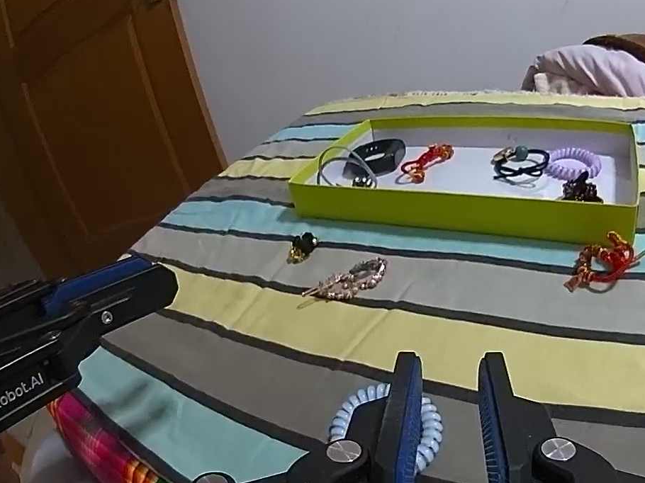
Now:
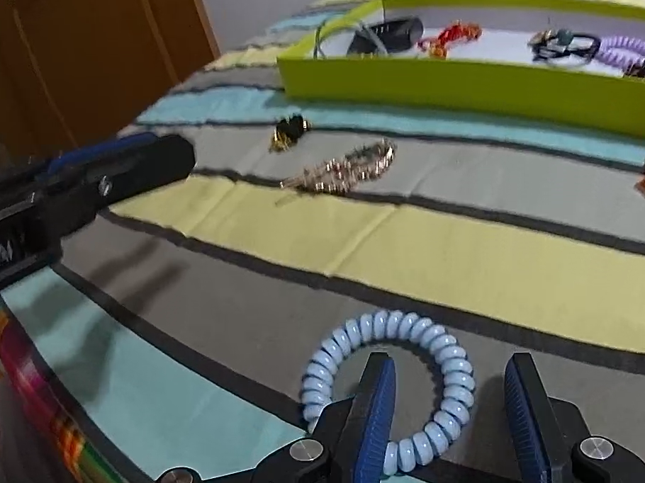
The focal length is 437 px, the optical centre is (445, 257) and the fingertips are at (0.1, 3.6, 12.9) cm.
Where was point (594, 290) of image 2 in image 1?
[527, 364]
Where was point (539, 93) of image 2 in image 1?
[494, 214]
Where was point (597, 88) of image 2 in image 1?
[537, 210]
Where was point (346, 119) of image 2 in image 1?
[346, 236]
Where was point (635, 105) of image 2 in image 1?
[567, 220]
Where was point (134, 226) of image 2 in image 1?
[182, 320]
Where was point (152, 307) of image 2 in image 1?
[206, 381]
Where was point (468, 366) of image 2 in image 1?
[438, 416]
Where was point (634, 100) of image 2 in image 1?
[566, 216]
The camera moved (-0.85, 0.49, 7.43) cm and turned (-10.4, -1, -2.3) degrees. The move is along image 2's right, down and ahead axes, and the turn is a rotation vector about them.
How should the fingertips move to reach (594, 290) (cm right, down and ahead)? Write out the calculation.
In image 1: (527, 364)
Lens distortion: small
Corrected for the turn = (527, 364) rotated by (10.4, 1, 2.3) degrees = (530, 286)
Parallax in x = 530 - 594 = -64 px
Pixels from centre = 530 - 445 = 85 px
Depth = (focal length * move right - pixels from centre * move ahead) / parallax = (437 * (-0.85) - 85 * 7.43) / (-64) = (-371.45 - 631.55) / (-64) = -1003 / (-64) = 15.7 cm
Right of the camera ≈ 5.5 cm
Down from the camera ≈ 1.2 cm
Offset = (right, down, depth) - fingertips = (5.5, 1.2, 15.7) - (0.1, 3.6, 12.9) = (5.4, -2.4, 2.8) cm
Would closing now pinch that exact spot? no
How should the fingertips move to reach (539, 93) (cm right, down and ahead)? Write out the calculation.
In image 1: (494, 214)
Lens distortion: too large to triangulate
Depth by eye ≈ 21.2 cm
Right of the camera ≈ 4.9 cm
Down from the camera ≈ -8.5 cm
Offset = (right, down, depth) - fingertips = (4.9, -8.5, 21.2) - (0.1, 3.6, 12.9) = (4.8, -12.1, 8.3) cm
Would closing now pinch that exact spot? no
